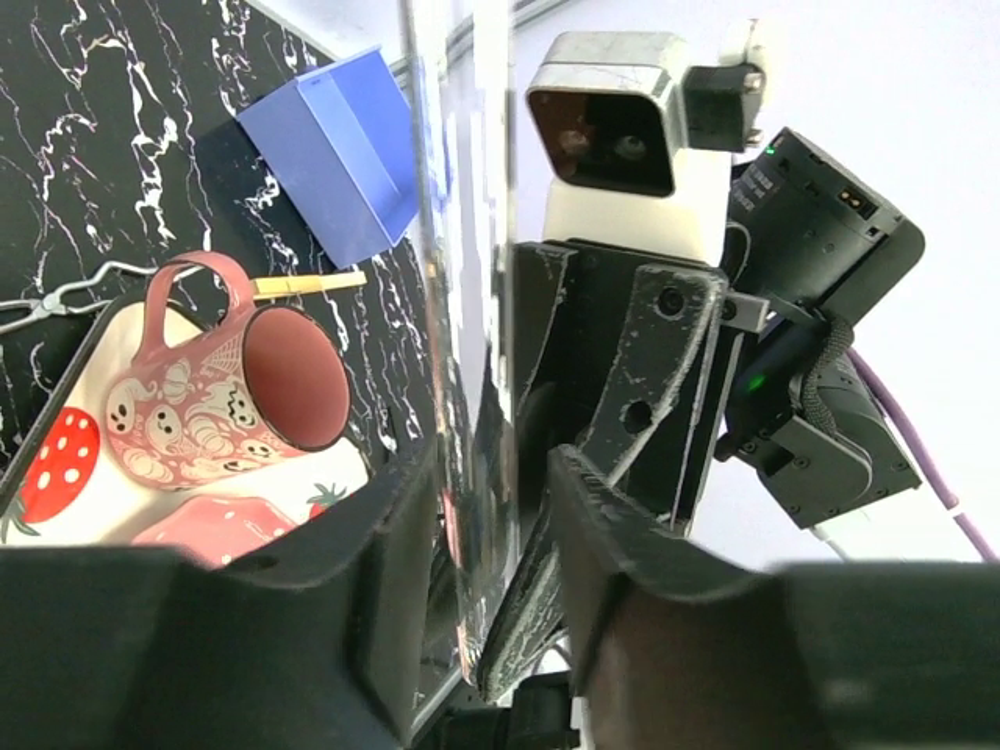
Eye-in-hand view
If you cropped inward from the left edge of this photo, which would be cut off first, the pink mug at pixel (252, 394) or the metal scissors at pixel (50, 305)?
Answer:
The metal scissors
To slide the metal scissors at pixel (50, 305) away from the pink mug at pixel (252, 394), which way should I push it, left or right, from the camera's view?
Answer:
Left
